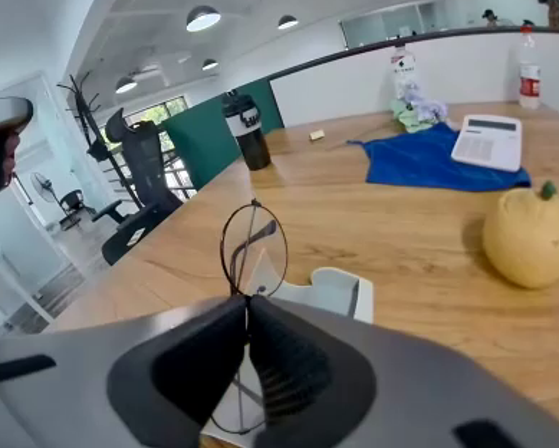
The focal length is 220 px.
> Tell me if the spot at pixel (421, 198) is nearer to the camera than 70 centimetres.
yes
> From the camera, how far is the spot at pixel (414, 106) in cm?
I'd estimate 42.6 centimetres.
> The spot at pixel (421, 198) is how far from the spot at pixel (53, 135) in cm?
Somewhere around 412.0 centimetres.
